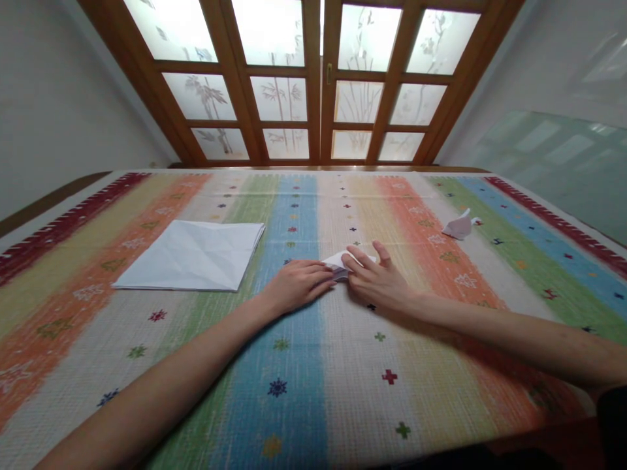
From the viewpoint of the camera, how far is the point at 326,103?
1.65 metres

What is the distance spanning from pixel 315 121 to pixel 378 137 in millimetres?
633

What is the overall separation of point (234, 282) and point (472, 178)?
906 millimetres

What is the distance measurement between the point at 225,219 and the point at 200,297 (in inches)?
10.05

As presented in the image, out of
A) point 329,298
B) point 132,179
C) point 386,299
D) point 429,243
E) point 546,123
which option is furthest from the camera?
point 546,123

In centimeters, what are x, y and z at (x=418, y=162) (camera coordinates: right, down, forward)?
(117.7, -108.1, 220.2)

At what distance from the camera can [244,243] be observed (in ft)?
1.43

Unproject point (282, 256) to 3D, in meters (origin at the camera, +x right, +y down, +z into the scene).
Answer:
(-0.063, 0.059, 0.431)

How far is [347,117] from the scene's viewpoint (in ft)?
5.81

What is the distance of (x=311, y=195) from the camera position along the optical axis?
2.019 feet

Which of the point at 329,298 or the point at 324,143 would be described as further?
the point at 324,143

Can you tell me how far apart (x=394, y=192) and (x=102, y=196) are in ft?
2.78

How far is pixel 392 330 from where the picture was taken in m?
0.31

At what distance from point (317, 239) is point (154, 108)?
2.10 metres

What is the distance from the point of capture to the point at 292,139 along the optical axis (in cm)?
193.8

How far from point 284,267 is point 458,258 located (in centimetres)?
37.0

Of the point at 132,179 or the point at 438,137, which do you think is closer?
the point at 132,179

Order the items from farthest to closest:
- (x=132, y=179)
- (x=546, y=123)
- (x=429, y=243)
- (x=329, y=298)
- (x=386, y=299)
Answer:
(x=546, y=123)
(x=132, y=179)
(x=429, y=243)
(x=329, y=298)
(x=386, y=299)

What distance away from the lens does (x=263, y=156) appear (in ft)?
6.96

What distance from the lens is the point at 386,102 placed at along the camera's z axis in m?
1.64

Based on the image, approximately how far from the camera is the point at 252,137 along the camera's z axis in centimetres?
194.8

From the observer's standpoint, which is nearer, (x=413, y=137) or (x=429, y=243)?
(x=429, y=243)

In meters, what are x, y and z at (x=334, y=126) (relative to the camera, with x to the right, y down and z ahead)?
(0.191, -1.301, 1.838)
